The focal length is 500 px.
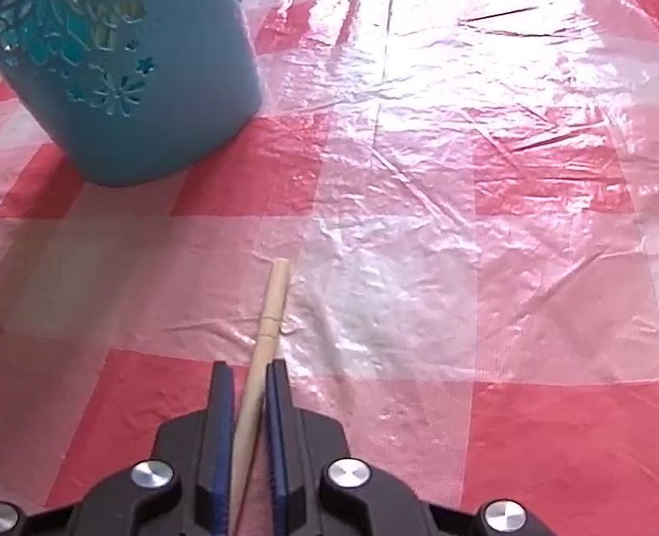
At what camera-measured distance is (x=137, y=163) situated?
18.7cm

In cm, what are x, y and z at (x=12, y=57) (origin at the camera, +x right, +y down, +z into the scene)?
(-11.0, -7.6, 13.9)

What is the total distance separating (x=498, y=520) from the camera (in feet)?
0.224

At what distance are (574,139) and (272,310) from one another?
12.4 cm

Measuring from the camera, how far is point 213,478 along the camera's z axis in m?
0.080

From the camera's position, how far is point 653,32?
0.646 ft

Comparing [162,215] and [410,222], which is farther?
[162,215]

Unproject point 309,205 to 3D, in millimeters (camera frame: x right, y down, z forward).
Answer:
(-7, -21, 171)

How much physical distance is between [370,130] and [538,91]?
0.242ft

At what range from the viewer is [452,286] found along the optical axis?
14.0 centimetres

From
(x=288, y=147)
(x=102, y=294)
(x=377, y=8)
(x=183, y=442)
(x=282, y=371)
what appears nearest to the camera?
(x=183, y=442)

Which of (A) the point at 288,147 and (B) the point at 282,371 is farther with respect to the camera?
(A) the point at 288,147

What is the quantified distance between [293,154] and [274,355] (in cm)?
8.6

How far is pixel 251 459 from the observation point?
11.9 centimetres

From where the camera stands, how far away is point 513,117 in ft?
0.580

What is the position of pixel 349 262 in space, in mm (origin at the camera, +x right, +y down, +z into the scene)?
(6, -2, 152)

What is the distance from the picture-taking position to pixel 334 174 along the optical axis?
17.7 centimetres

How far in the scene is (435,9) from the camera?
9.38 inches

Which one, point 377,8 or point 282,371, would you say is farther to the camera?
point 377,8

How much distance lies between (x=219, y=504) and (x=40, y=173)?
0.694 feet

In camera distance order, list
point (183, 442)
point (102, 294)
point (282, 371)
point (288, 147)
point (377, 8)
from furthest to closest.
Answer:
point (377, 8)
point (288, 147)
point (102, 294)
point (282, 371)
point (183, 442)

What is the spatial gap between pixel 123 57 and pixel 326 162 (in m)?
0.083

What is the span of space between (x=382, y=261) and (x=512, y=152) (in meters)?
0.066
